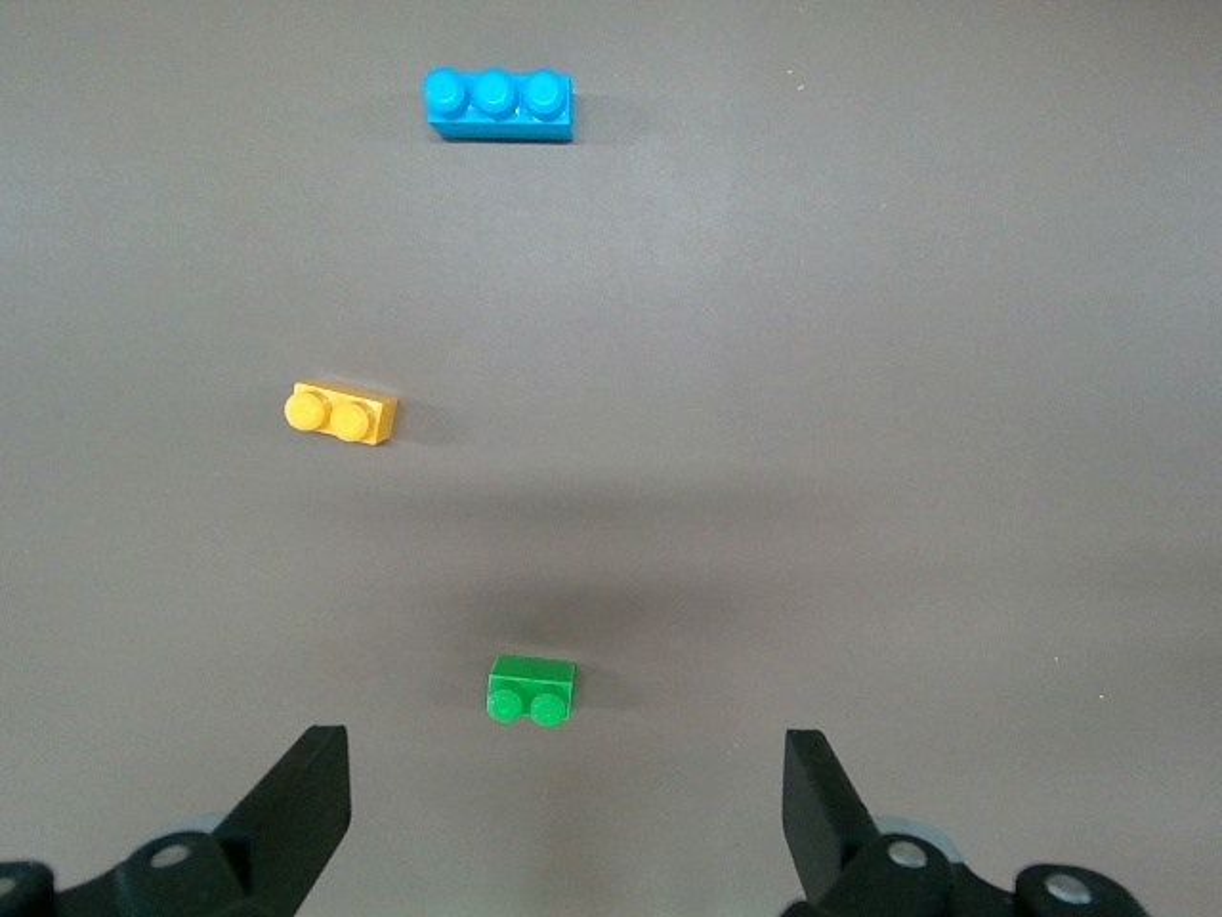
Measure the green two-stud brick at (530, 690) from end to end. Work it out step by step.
Real size ≈ 6.5 cm
Edge pixels: (487, 687), (574, 695)
Size in the image = √((574 − 487)² + (695 − 687)²) = 87 px
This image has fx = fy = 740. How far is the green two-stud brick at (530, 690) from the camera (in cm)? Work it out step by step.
Distance = focal length × real size / size in the image = 740 × 6.5 / 87 = 55.3 cm
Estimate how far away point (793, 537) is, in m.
0.57
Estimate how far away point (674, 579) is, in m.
0.58
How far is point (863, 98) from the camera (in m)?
0.51
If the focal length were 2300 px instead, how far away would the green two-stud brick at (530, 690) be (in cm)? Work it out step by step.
Distance = focal length × real size / size in the image = 2300 × 6.5 / 87 = 171.8 cm
